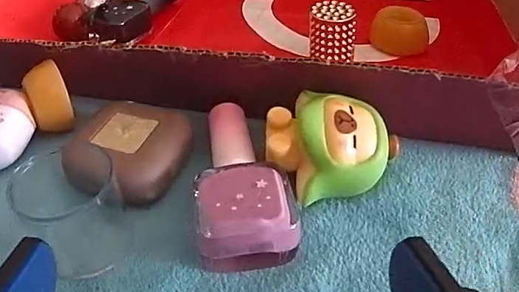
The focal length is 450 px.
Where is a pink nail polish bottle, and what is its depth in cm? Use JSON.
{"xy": [249, 216], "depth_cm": 14.5}
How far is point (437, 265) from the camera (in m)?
0.085
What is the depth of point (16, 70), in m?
0.240
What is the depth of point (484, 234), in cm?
14.6
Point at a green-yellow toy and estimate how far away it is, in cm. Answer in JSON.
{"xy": [335, 142], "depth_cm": 15.6}
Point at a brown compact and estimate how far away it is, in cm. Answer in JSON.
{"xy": [146, 142], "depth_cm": 18.1}
